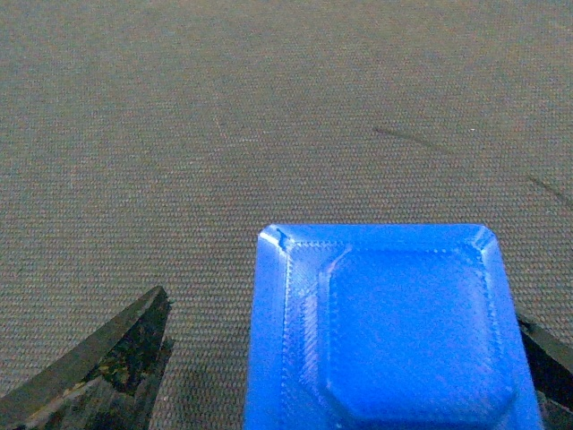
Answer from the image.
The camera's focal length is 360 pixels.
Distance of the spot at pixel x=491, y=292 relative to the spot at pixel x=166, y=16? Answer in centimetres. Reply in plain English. As the crow flies, the spot at pixel x=166, y=16 to the spot at pixel x=491, y=292 is 23.7 centimetres.
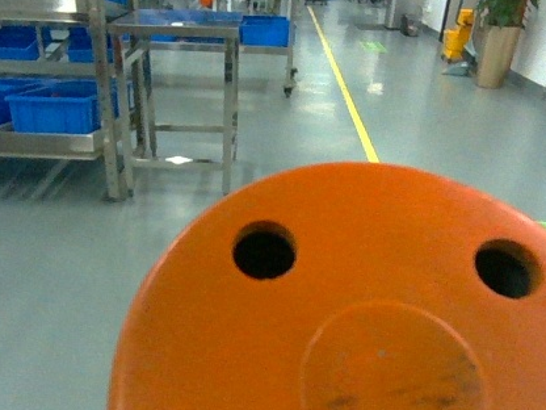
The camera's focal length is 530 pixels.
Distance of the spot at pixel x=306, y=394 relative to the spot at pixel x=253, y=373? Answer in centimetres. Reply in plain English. As the crow flies, the spot at pixel x=253, y=373 to the spot at pixel x=306, y=394 is 0.7 centimetres.
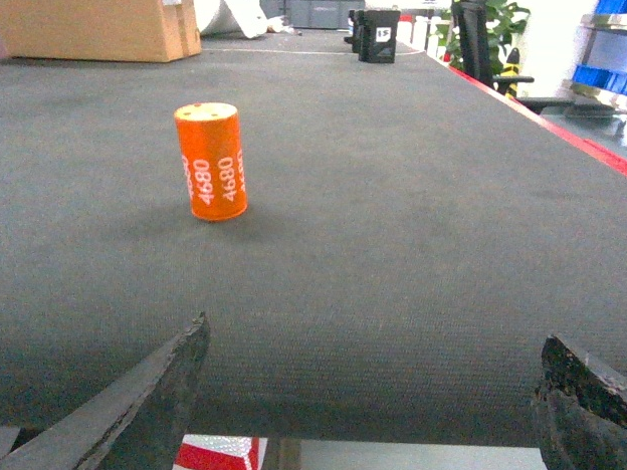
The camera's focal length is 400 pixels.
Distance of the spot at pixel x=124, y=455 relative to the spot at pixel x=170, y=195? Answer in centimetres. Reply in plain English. As the crow flies, the spot at pixel x=170, y=195 to the spot at pixel x=124, y=455 is 32.5 centimetres.
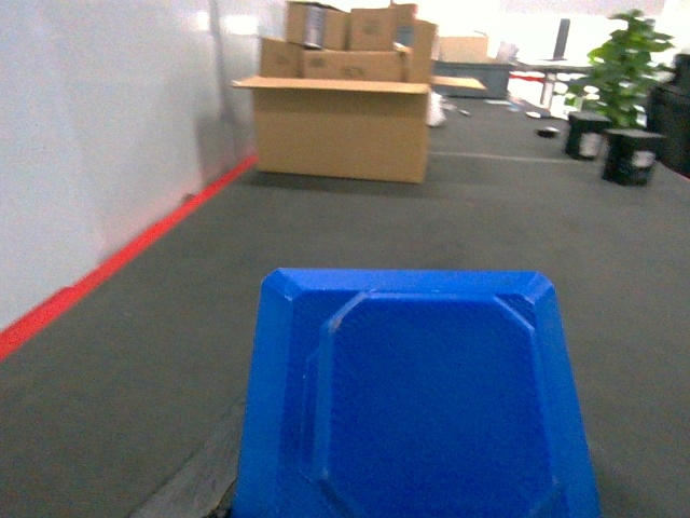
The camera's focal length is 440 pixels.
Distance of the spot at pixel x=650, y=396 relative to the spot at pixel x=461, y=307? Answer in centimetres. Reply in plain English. As the crow flies, the spot at pixel x=461, y=307 to the spot at pixel x=650, y=396 is 54.8 centimetres.
